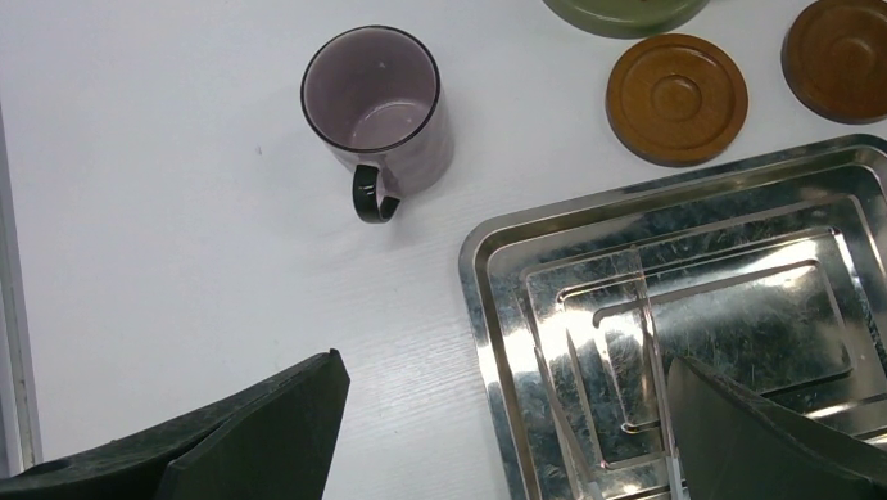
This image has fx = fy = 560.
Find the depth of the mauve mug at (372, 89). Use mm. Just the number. 402
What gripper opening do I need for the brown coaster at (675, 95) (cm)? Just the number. 10.9
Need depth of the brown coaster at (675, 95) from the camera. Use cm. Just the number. 43.2
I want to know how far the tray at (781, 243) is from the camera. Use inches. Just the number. 16.3
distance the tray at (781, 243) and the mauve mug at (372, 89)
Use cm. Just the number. 32.1
